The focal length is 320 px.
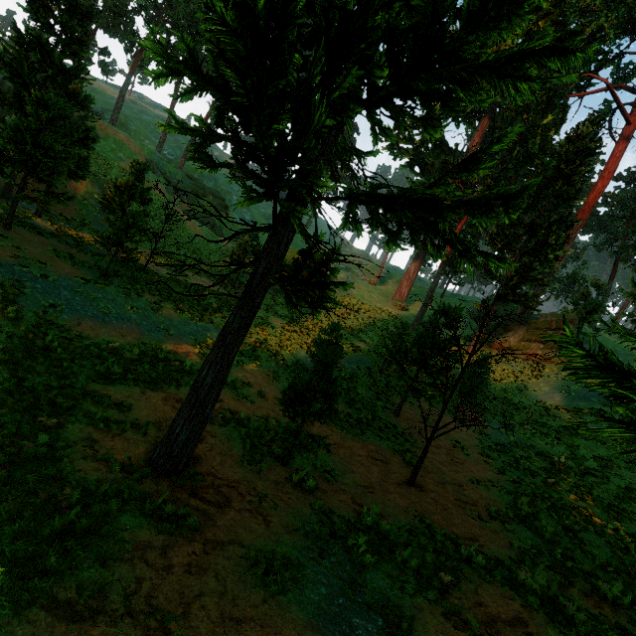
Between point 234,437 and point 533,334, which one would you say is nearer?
point 234,437

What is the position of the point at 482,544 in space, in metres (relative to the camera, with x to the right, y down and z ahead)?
(4.40, 6.04, 8.50)

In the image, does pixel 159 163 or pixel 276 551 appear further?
pixel 159 163

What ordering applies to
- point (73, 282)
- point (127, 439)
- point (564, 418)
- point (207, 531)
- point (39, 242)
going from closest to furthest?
point (207, 531)
point (127, 439)
point (73, 282)
point (39, 242)
point (564, 418)

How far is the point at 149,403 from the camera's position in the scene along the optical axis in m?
9.21

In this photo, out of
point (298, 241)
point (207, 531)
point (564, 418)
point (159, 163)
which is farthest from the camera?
point (298, 241)

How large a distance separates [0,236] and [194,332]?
343 inches

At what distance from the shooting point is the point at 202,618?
3.85m

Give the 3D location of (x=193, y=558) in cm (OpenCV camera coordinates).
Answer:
(-183, 354, 468)

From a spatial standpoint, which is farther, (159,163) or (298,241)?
(298,241)

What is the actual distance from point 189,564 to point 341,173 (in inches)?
2630

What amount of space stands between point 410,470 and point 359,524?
4689mm

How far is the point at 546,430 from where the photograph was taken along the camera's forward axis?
1823 cm

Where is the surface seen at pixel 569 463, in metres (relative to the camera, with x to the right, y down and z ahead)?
(11.92, 6.89, 15.05)

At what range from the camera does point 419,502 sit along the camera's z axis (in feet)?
31.4

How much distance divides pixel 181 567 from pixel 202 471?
288 cm

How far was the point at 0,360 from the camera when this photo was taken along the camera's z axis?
774 cm

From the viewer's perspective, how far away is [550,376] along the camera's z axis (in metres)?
28.6

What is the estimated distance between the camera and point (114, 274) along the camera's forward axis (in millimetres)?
16453

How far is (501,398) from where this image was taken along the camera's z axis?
24.0 metres

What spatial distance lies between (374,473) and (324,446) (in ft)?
10.4

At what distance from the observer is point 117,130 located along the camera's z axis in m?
40.7

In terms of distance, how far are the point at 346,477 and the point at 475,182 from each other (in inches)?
1482
